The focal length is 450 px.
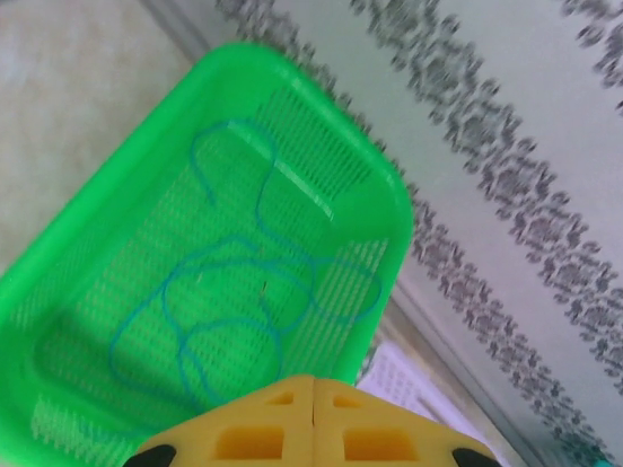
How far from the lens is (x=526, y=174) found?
395 mm

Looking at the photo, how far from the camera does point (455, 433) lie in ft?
0.226

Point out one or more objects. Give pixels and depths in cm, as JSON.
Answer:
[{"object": "green basket", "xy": [25, 302], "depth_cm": 28.0}]

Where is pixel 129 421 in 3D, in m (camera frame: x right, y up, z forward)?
(-0.152, -0.157, 0.365)

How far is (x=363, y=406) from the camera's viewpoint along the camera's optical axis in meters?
0.078

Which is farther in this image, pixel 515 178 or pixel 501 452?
pixel 501 452

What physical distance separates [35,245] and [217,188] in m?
0.203

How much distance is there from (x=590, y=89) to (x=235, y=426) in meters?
0.357

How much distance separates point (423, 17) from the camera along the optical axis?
35.5 cm

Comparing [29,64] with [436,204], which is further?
[436,204]

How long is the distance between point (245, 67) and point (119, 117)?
0.133m

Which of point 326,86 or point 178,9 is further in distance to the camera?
point 178,9

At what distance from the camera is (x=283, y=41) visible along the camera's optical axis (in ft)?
1.471

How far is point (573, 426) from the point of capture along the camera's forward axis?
0.599 m

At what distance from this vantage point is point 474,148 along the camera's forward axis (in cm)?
40.8

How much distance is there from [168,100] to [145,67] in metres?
0.134

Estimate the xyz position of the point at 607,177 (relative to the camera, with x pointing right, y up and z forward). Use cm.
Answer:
(23.9, 4.5, 35.6)

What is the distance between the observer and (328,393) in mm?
82
